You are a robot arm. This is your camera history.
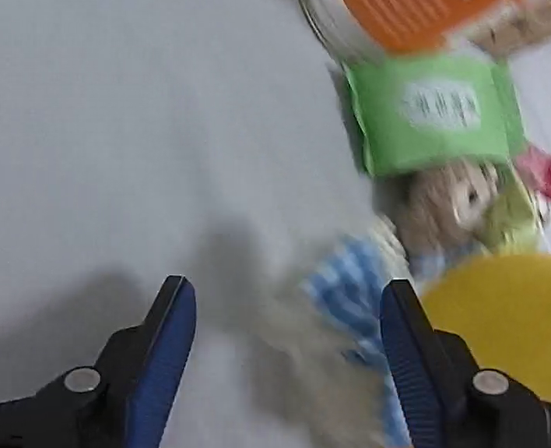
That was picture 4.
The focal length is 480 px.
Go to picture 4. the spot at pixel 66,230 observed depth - 12.7 centimeters
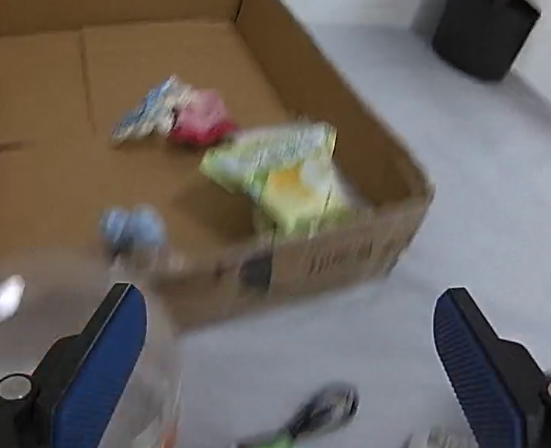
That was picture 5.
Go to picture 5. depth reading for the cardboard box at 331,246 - 25.2 centimeters
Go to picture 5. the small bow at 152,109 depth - 33.4 centimeters
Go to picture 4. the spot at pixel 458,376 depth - 8.2 centimeters
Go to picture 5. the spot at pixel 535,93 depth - 56.0 centimeters
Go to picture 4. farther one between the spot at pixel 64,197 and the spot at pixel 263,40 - the spot at pixel 263,40
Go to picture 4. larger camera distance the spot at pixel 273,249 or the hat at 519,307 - the spot at pixel 273,249
